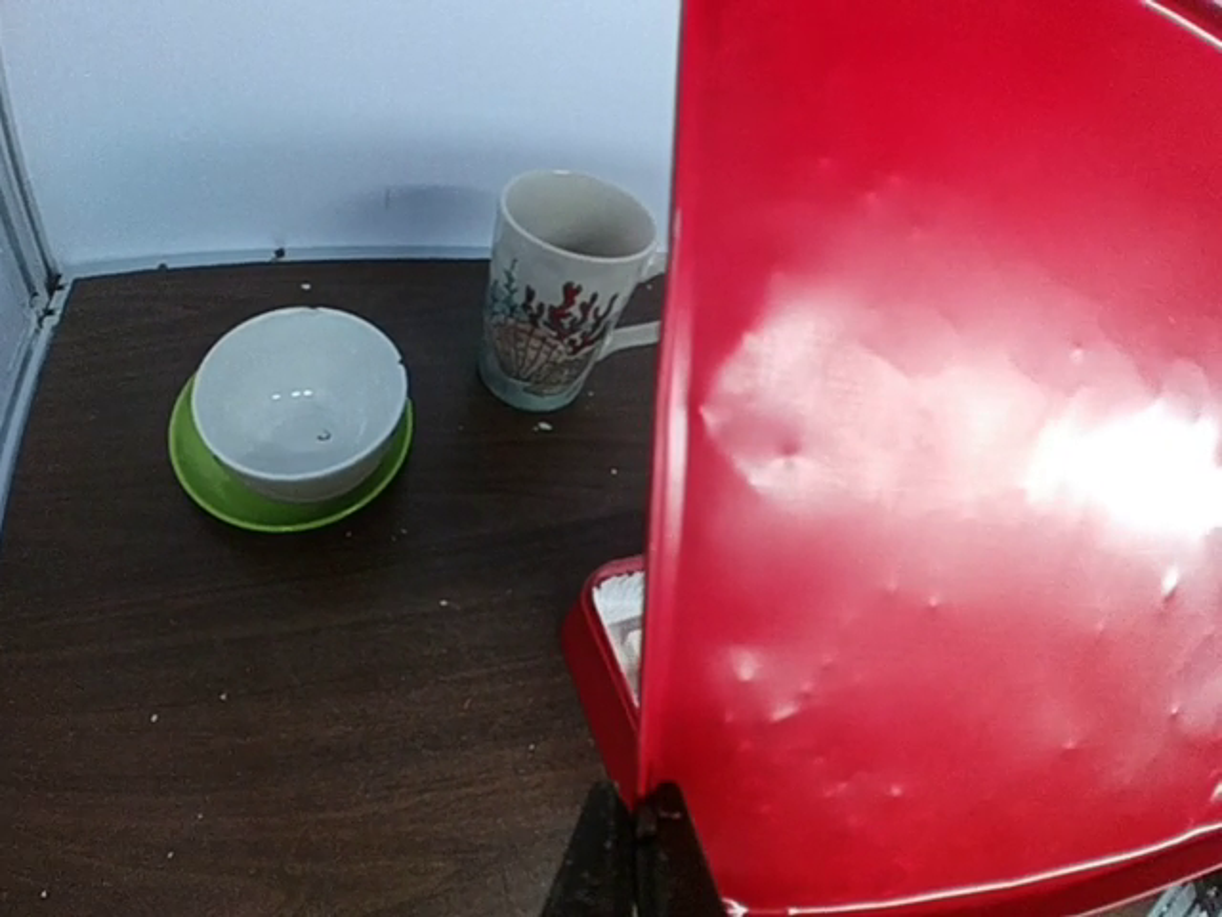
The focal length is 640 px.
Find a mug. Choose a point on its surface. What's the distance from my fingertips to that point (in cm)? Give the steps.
Where the fingertips would meet: pixel (633, 810), depth ≈ 9.3 cm
Mug: pixel (558, 293), depth ≈ 33.5 cm
Forward = object depth − fingertip depth = 33.5 − 9.3 = 24.2 cm
Right of the fingertips ≈ -3.8 cm
Down from the fingertips ≈ -15.2 cm
Distance = √(forward² + right² + down²) = √(24.2² + (-3.8)² + (-15.2)²) = 28.8 cm
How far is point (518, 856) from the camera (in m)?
0.272
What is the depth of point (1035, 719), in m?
0.093
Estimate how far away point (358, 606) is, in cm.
31.6
